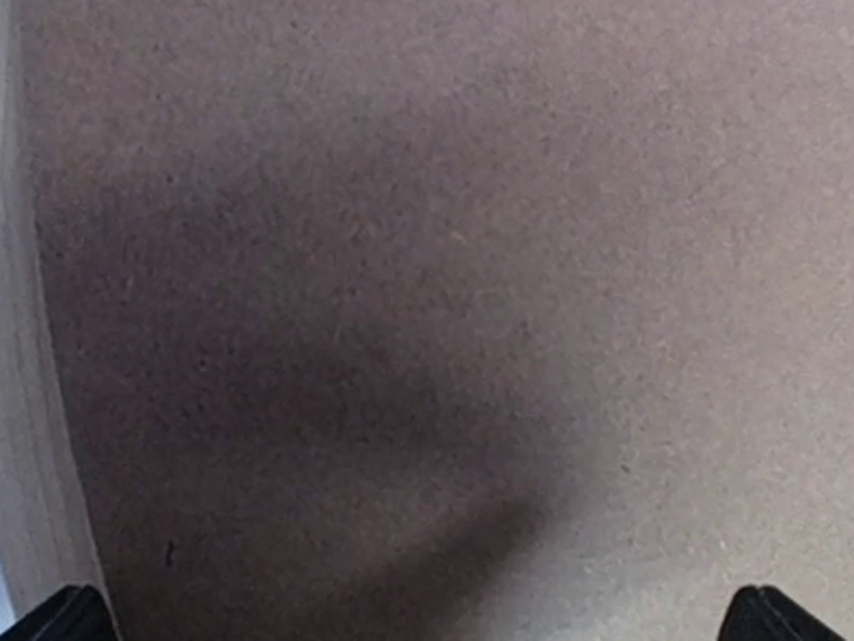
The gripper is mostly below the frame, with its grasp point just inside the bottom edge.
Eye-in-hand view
Prompt: With respect to the gripper, is the brown backing board at pixel (574, 232) located on the left or on the right? Format: JSON
Response: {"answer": "right"}

Prompt: Operator here: in the gripper camera, should I jog up or down to aim at the brown backing board at pixel (574, 232)? Format: JSON
Response: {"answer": "up"}

Prompt: Estimate the camera's range to the brown backing board at pixel (574, 232). I need it in inches. Round it. Format: JSON
Response: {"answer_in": 5}

